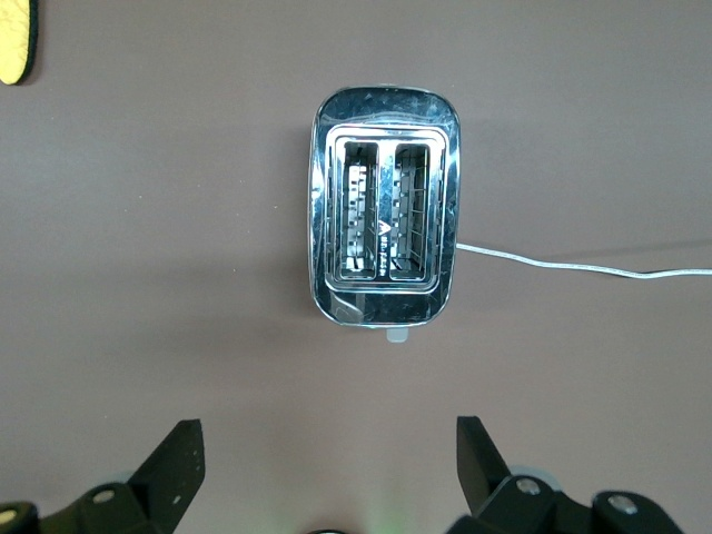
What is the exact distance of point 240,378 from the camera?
2.147 ft

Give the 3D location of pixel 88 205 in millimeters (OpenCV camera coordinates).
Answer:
(-382, -90, 603)

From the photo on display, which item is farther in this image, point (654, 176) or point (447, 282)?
point (654, 176)

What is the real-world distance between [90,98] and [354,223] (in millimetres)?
416

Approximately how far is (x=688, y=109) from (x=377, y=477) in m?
0.72

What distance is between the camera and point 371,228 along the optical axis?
18.41 inches

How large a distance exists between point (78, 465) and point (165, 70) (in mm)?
611

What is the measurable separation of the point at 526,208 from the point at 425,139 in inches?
10.48

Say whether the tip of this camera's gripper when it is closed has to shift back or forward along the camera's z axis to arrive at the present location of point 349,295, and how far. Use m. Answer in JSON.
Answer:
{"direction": "forward", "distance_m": 0.290}

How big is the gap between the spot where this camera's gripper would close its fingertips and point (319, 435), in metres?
0.55

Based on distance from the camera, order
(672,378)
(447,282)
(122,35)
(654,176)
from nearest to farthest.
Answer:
(447,282) < (122,35) < (654,176) < (672,378)

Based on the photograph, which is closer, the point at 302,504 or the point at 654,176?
the point at 654,176

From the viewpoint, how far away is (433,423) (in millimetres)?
675

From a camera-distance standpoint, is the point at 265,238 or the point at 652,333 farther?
the point at 652,333

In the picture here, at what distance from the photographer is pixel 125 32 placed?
57.4 cm

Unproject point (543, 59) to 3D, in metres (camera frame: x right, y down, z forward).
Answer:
(0.258, -0.292, 0.595)

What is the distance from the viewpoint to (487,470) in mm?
116

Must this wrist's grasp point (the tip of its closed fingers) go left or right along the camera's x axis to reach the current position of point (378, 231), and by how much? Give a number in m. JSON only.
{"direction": "right", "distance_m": 0.032}

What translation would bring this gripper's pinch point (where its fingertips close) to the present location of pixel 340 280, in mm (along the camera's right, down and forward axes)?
(-8, -47, 291)

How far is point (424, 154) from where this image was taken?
0.46m

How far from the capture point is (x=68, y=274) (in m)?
0.62

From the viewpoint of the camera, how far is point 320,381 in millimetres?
659

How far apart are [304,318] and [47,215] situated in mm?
391

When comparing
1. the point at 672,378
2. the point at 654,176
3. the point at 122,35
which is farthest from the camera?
the point at 672,378

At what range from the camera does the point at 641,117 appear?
61.1 centimetres

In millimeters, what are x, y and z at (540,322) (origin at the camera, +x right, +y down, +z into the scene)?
(277, 81, 654)

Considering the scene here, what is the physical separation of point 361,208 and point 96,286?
0.42 metres
